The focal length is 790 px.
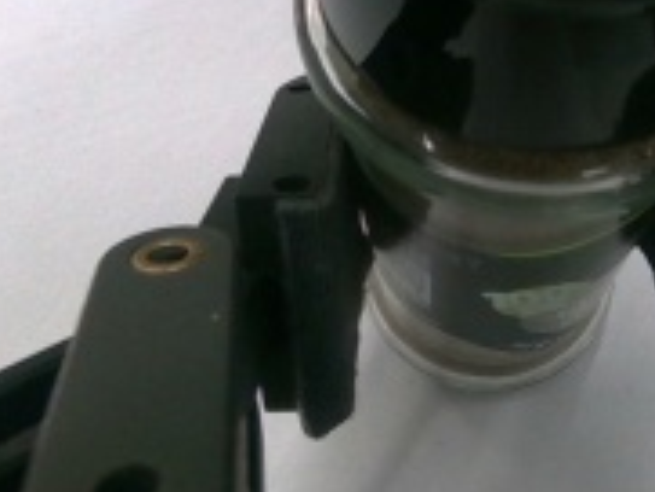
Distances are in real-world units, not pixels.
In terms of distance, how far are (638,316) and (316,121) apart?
0.246 feet

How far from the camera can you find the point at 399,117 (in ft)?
0.201

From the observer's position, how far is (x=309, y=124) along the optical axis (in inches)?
3.41

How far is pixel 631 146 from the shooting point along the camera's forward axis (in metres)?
0.057

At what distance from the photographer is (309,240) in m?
0.072

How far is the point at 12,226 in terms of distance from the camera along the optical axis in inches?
6.06

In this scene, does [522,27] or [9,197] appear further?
[9,197]

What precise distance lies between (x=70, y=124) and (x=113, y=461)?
0.401ft

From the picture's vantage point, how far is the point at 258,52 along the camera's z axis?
0.530ft

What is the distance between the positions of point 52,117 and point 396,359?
8.3cm

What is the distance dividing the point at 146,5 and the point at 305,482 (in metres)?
0.102

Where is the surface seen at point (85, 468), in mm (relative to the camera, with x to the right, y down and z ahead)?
(-14, 13, 49)

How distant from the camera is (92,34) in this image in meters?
0.168

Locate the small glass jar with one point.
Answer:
(486, 265)

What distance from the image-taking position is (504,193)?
0.060 meters

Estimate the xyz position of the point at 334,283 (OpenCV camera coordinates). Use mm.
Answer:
(1, 4, 75)

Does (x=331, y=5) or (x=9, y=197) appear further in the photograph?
(x=9, y=197)

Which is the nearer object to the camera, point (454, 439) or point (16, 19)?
point (454, 439)
